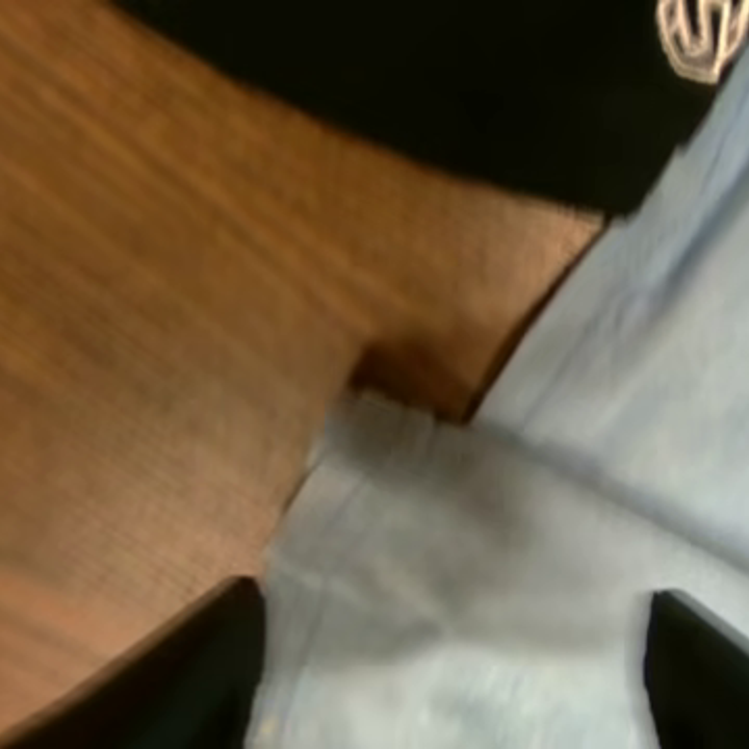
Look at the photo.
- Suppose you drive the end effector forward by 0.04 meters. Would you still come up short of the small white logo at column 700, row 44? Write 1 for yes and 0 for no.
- 1
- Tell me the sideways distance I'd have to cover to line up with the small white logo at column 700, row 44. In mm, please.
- 43 millimeters right
